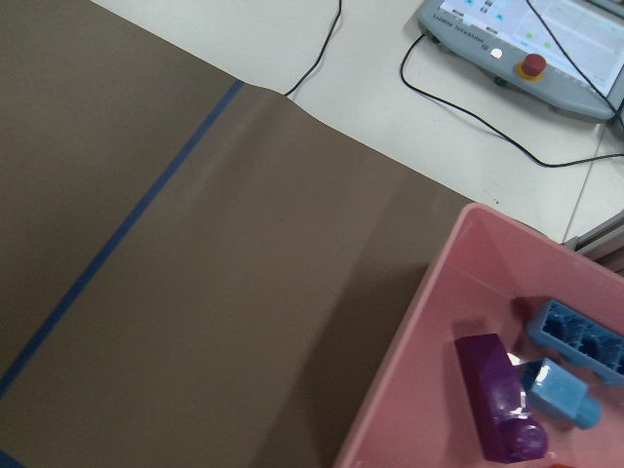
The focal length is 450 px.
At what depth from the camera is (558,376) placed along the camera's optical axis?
362mm

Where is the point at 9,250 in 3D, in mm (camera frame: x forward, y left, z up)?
(408, 274, -12)

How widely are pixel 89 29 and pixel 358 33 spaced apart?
361 millimetres

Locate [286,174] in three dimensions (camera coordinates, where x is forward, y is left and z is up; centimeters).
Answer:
(45.2, 2.6, 6.3)

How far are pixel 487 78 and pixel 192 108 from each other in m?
0.424

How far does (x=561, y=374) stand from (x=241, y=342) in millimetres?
263

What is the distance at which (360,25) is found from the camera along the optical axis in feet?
2.202

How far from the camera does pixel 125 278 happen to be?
0.405 meters

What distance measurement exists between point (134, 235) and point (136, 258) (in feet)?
0.077

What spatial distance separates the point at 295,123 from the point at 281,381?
257 mm

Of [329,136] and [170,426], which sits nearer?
[170,426]

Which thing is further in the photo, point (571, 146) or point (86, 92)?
point (571, 146)

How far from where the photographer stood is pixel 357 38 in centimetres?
66.2

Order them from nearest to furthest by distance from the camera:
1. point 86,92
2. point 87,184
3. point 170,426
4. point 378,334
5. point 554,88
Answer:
point 170,426 < point 378,334 < point 87,184 < point 86,92 < point 554,88

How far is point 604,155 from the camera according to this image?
60.8 cm

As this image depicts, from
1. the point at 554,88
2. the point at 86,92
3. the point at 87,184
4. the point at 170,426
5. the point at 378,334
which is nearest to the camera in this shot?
the point at 170,426

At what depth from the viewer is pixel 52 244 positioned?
1.353 feet

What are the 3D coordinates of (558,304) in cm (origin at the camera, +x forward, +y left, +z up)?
(37.9, -20.5, -5.7)

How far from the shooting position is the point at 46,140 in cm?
45.0

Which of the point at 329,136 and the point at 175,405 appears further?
the point at 329,136

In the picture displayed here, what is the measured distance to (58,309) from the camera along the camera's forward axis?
1.283 ft

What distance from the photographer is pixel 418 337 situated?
1.299ft

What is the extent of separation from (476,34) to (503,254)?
0.407m
